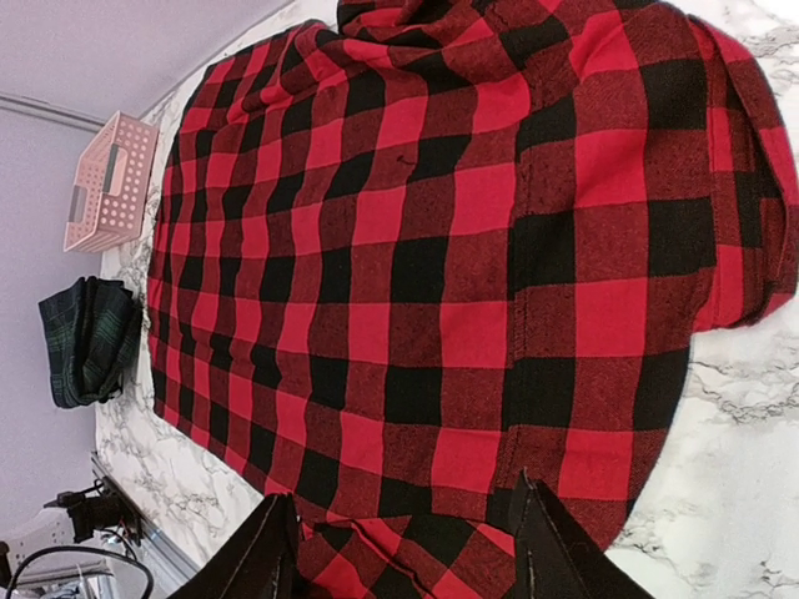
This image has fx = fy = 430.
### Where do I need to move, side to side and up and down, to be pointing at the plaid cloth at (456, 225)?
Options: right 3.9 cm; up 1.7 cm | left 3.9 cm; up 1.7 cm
right 3.9 cm; up 1.7 cm

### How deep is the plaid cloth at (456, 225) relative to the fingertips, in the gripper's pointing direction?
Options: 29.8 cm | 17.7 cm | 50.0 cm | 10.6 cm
17.7 cm

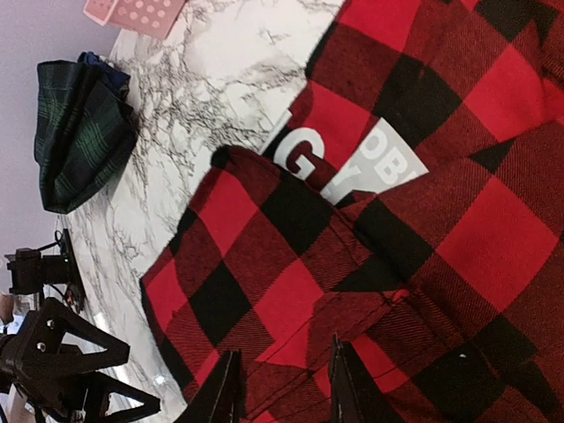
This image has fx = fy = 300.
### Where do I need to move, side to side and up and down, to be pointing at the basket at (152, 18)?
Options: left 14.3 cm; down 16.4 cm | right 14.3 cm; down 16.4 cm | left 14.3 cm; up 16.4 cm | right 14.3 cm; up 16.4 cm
left 14.3 cm; up 16.4 cm

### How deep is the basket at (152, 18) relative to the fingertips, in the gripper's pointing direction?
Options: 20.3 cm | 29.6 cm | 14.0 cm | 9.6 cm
29.6 cm

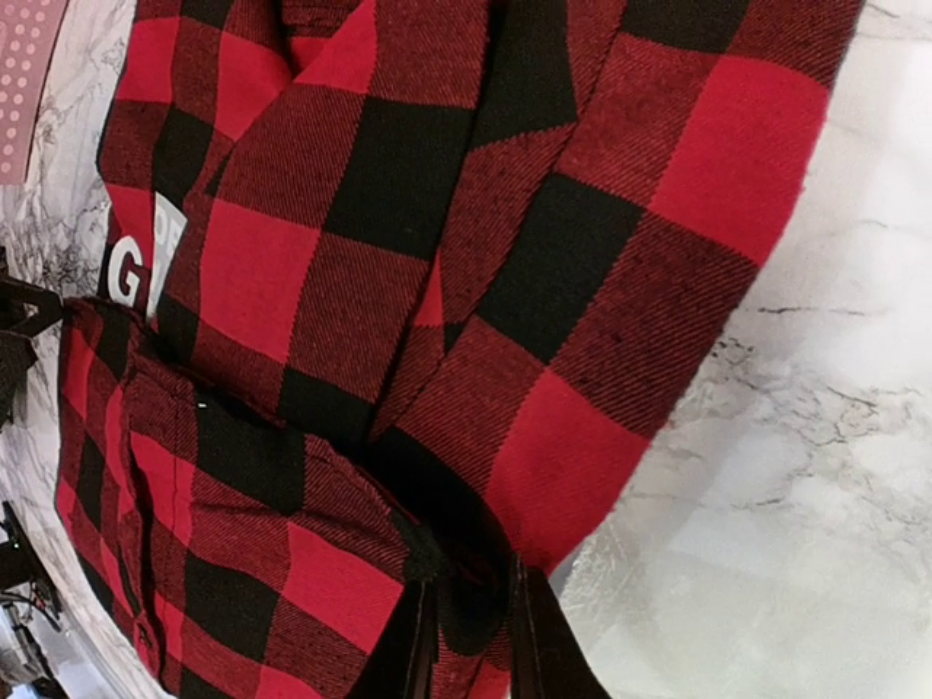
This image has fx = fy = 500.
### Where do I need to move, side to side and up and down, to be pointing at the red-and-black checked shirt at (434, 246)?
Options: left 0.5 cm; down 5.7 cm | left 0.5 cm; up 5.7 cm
left 0.5 cm; up 5.7 cm

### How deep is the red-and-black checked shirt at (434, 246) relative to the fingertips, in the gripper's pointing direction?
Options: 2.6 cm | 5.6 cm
5.6 cm

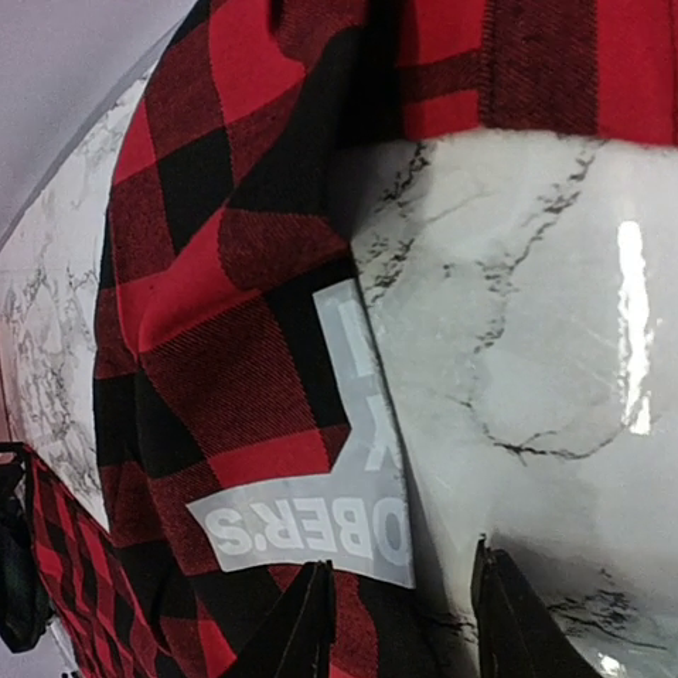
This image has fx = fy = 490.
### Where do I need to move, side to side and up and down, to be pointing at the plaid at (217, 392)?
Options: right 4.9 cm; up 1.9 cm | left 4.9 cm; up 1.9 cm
left 4.9 cm; up 1.9 cm

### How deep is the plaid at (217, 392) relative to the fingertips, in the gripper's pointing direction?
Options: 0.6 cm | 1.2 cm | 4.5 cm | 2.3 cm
4.5 cm

